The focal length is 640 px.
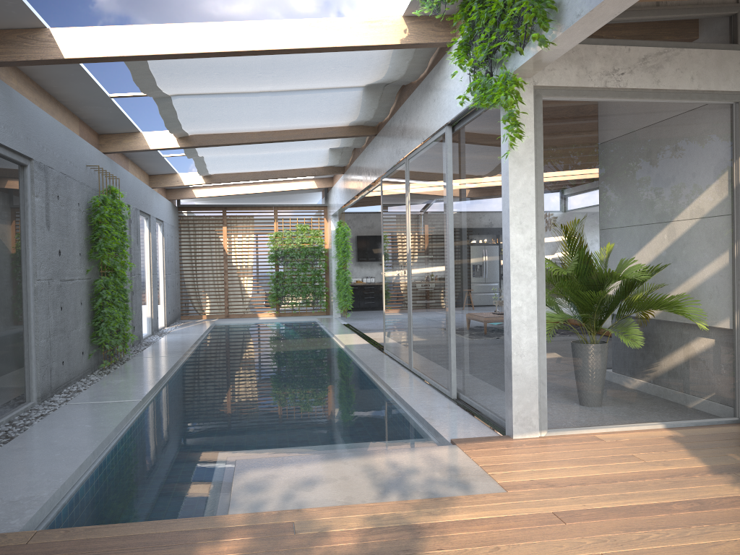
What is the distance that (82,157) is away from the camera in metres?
8.22

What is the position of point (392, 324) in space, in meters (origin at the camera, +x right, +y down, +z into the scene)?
(0.33, 0.69, 9.31)

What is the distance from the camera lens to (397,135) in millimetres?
8596

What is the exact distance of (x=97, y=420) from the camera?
573cm

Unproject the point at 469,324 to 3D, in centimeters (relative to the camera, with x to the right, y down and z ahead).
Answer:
(94, 44, 609)

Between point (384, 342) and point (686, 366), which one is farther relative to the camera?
point (384, 342)

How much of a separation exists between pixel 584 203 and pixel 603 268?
0.53m

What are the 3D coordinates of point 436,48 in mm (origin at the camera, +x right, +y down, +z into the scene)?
(687, -2357, 6584)

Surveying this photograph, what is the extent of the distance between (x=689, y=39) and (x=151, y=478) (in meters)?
5.22

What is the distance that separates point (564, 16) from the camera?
3.85 m

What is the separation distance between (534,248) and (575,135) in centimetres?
94

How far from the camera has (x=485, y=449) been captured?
4552mm

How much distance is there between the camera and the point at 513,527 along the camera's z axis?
3.20 meters

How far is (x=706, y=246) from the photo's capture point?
5125 millimetres

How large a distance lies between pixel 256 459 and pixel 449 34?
4185mm

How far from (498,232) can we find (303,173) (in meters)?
9.46

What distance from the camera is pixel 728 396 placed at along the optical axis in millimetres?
5175

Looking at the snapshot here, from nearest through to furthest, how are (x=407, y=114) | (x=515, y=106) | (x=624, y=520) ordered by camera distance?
1. (x=624, y=520)
2. (x=515, y=106)
3. (x=407, y=114)

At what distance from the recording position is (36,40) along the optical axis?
5.44 m

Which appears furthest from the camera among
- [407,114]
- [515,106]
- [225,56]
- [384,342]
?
[384,342]

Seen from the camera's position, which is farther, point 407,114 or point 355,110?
point 355,110

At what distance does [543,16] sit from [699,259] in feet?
8.05

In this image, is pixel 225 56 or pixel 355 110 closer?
pixel 225 56
